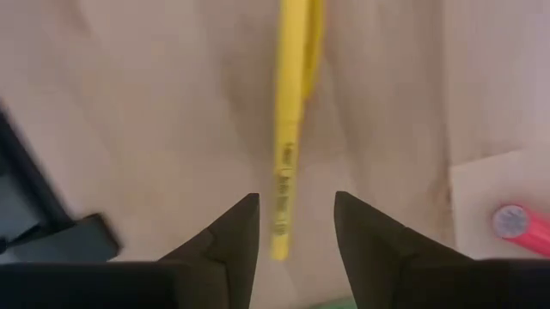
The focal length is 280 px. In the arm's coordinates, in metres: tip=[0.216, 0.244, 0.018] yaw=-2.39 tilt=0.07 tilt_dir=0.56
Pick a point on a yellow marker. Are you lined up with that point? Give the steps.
Yellow marker: at (289, 120)
Where the gripper would land: (298, 179)
Offset right in the image ≈ -0.005 m
Offset up in the image ≈ 0.028 m
Image right, in the arm's axes = (cos(yaw), sin(yaw)) = (cos(-2.39), sin(-2.39)) = (-0.731, -0.683)
Image up, in the arm's axes = (-sin(yaw), cos(yaw)) = (0.683, -0.731)
Move = offset right × image right + offset up × image up = -0.005 × (-0.731, -0.683) + 0.028 × (0.683, -0.731) = (0.023, -0.017) m
Goal = tip + move = (0.216, 0.244) + (0.023, -0.017) = (0.239, 0.227) m
Length of the move = √(0.023² + (-0.017)²) = 0.029 m
Lined up (within 0.02 m)? 0.029 ≥ 0.02, so no
